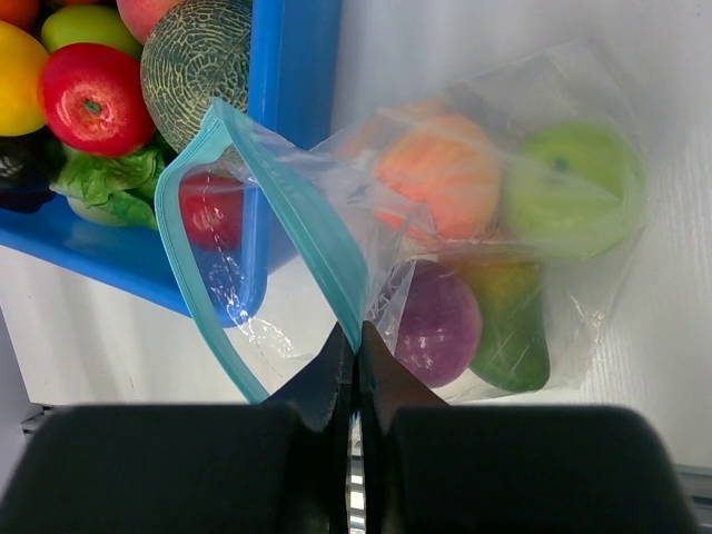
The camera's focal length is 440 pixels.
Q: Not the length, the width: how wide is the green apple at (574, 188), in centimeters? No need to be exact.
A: approximately 8cm
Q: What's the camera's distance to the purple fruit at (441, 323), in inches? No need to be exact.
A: approximately 10in
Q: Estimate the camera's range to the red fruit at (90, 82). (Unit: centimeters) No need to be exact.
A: approximately 29cm
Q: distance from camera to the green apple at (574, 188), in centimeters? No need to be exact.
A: approximately 25cm
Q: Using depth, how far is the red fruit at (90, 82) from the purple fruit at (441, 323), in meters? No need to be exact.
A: approximately 0.28m
